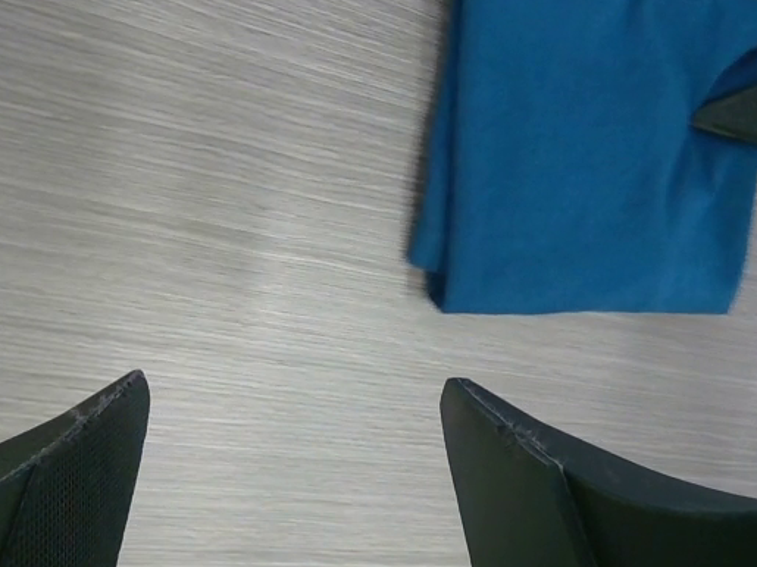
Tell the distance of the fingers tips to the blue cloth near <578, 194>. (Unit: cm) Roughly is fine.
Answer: Around 27 centimetres to the blue cloth near <578, 194>.
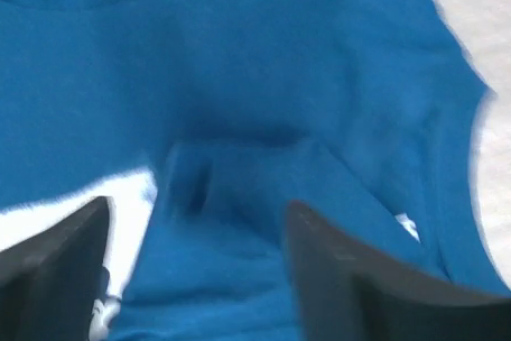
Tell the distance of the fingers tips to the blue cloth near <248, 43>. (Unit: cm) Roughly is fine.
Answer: Around 12 centimetres to the blue cloth near <248, 43>.
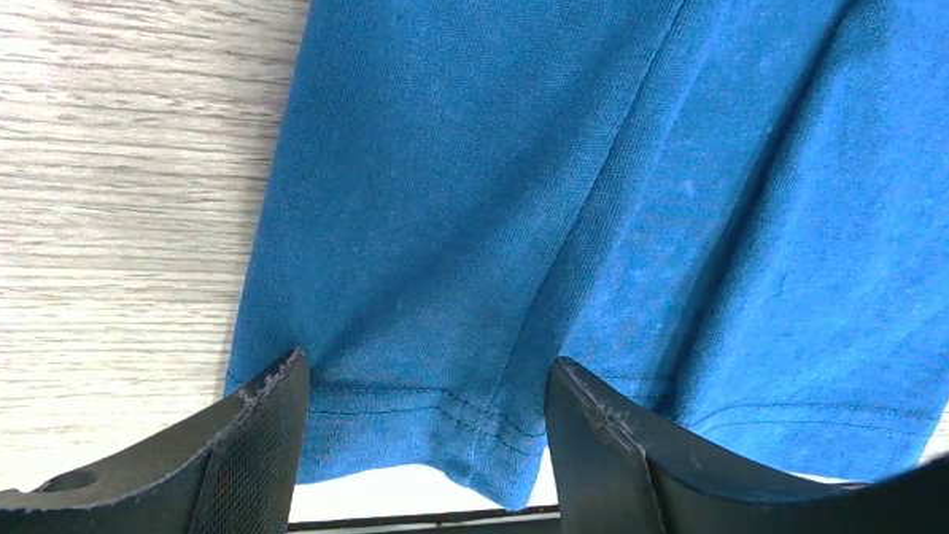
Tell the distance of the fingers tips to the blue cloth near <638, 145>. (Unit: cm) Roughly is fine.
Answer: Around 7 centimetres to the blue cloth near <638, 145>.
